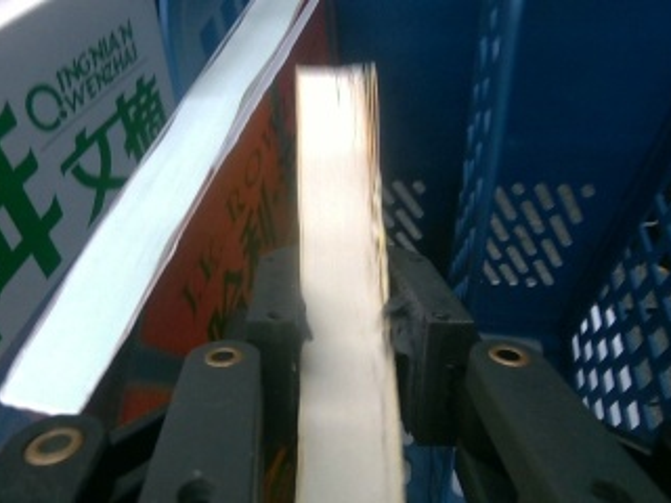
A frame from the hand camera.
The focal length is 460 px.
1. Give me the range from the camera to the spot at pixel (441, 223). Answer in cm. Tell me briefly.
Maybe 26.6 cm.
2. Is it the white magazine seen at (13, 198) or the spot at pixel (607, 242) that's closer to the camera? Answer in a sentence.
That's the white magazine seen at (13, 198).
3. Compute the depth of the spot at pixel (646, 413) in camera coordinates. Answer in cm. Tell me briefly.
Estimated at 20.7 cm.
